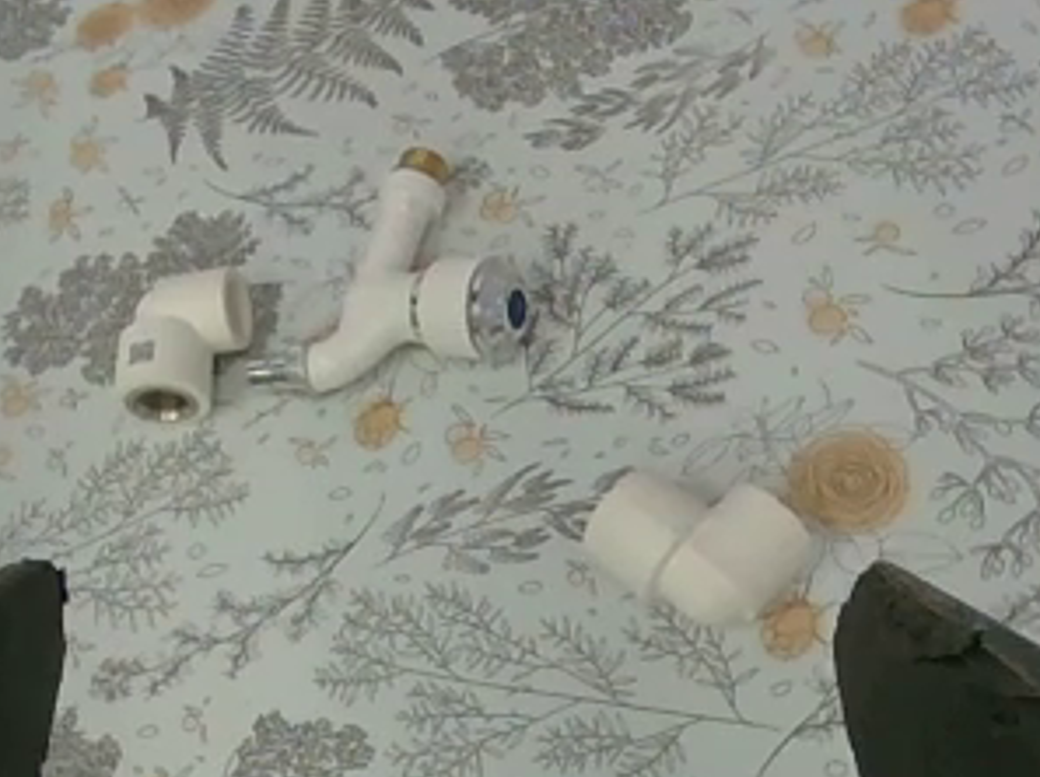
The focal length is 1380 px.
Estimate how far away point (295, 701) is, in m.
0.481
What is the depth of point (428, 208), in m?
0.555
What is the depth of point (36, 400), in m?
0.576
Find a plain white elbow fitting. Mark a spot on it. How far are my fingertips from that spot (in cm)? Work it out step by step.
Where the fingertips would meet: at (443, 597), depth: about 14.9 cm
Plain white elbow fitting: at (723, 561), depth: about 42.8 cm
Forward = object depth - fingertip depth = 42.8 - 14.9 = 27.9 cm
Right of the fingertips: about 8.3 cm
Down from the fingertips: about 2.2 cm
Distance = sqrt(forward^2 + right^2 + down^2) = sqrt(27.9^2 + 8.3^2 + 2.2^2) = 29.2 cm
